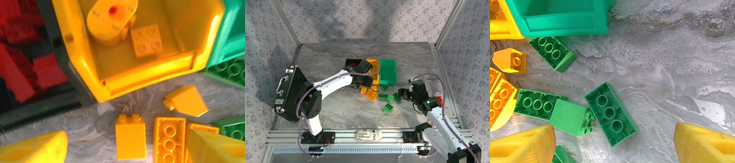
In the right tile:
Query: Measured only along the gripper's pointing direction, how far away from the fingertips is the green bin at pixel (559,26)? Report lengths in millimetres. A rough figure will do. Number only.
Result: 149
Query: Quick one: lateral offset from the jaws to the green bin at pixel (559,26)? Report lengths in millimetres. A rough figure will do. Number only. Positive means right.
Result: -67
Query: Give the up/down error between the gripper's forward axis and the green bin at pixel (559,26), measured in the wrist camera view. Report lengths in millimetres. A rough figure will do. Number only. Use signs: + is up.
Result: +25
